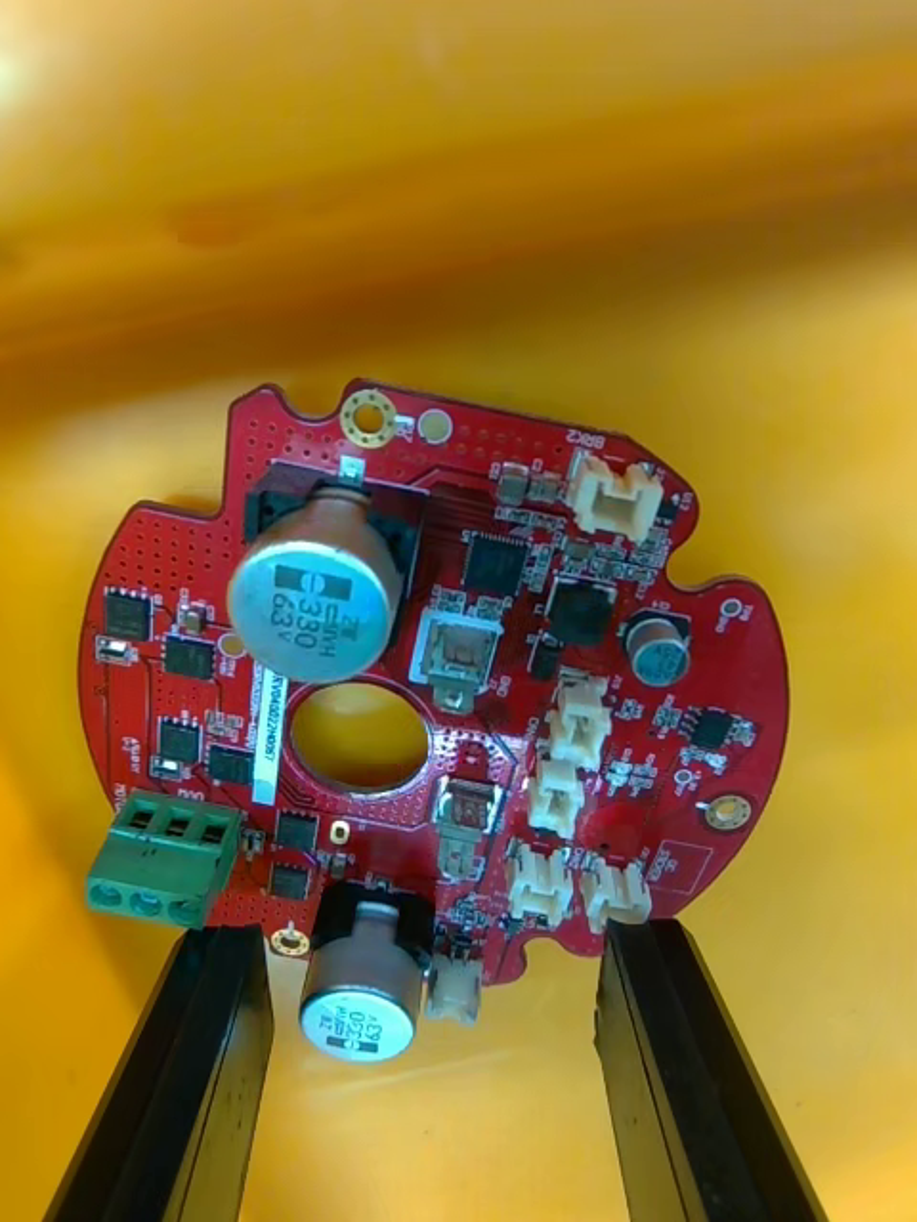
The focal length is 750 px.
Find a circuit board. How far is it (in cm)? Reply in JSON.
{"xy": [545, 652], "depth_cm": 9.3}
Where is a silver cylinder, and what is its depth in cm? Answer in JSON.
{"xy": [319, 592], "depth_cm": 7.6}
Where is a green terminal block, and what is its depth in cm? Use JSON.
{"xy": [167, 860], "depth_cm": 9.9}
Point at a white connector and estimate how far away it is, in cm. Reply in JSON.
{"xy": [606, 892], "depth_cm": 10.2}
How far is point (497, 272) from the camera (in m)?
0.09
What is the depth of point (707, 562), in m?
0.10
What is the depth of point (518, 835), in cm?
10.4
